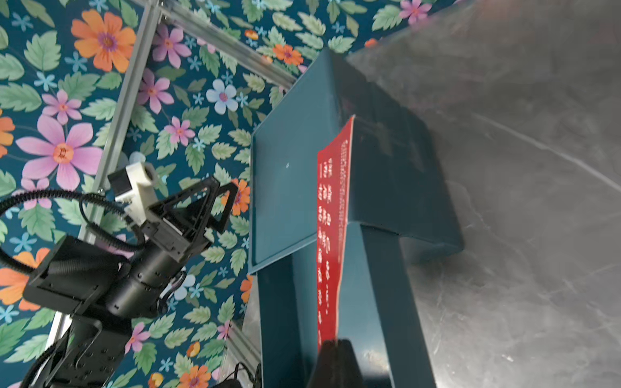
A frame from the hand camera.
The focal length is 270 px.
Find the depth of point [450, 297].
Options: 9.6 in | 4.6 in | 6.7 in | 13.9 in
13.9 in
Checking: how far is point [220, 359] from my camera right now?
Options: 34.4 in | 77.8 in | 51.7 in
34.4 in
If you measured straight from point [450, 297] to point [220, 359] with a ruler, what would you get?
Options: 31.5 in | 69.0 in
31.5 in
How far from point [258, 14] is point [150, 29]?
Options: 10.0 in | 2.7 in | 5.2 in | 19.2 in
10.0 in
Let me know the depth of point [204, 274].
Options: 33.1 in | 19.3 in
33.1 in
